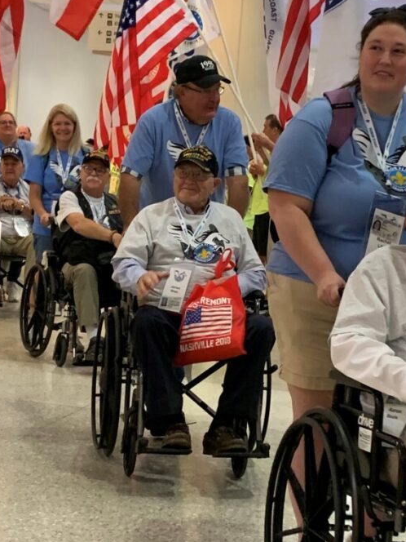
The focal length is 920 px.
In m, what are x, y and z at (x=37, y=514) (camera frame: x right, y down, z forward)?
(-0.53, 0.77, 2.90)

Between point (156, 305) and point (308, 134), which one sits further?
point (156, 305)

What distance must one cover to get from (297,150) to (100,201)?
10.1 feet

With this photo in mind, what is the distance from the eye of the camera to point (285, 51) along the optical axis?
587 centimetres

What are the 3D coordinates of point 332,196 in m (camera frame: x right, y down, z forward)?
(0.34, -0.20, 2.41)

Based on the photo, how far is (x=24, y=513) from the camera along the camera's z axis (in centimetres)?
290

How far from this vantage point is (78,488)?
10.5ft

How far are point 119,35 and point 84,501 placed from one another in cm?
477

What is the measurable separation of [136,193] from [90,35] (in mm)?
8695

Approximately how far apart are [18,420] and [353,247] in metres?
2.19

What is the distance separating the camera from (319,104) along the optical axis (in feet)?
8.00

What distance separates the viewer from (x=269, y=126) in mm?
6809

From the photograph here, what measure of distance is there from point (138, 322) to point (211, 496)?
68 centimetres

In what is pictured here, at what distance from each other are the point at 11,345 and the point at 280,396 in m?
1.90

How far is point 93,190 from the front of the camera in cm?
535

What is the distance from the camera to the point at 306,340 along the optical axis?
2.47 meters

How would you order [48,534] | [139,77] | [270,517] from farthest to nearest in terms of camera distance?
[139,77] > [48,534] > [270,517]

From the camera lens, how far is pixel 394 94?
2428 mm

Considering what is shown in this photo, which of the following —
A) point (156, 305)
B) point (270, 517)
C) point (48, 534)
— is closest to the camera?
point (270, 517)

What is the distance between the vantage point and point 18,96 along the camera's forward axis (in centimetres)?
1678

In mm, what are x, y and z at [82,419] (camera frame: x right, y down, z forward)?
(-560, 689, 4251)

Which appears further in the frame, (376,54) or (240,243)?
(240,243)

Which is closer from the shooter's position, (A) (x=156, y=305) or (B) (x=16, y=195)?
(A) (x=156, y=305)
